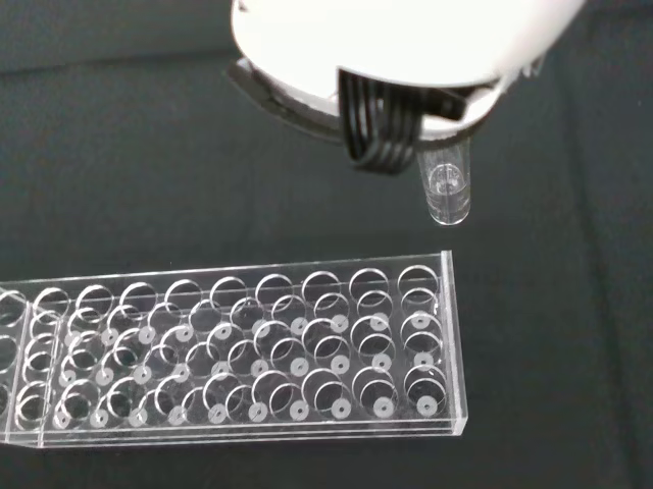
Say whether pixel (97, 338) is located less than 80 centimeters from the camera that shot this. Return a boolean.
true
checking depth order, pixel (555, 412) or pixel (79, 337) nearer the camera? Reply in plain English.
The closer one is pixel (555, 412).
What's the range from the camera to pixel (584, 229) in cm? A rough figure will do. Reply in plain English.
Looks like 37 centimeters.
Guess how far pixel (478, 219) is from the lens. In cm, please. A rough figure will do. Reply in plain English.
Around 38 centimeters.
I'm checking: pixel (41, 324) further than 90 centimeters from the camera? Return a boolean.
false
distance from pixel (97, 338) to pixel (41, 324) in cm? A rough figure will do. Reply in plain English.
My estimate is 4 centimeters.
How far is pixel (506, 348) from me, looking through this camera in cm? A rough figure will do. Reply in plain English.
35 centimeters from the camera.
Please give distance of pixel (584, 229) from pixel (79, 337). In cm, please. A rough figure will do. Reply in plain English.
My estimate is 31 centimeters.
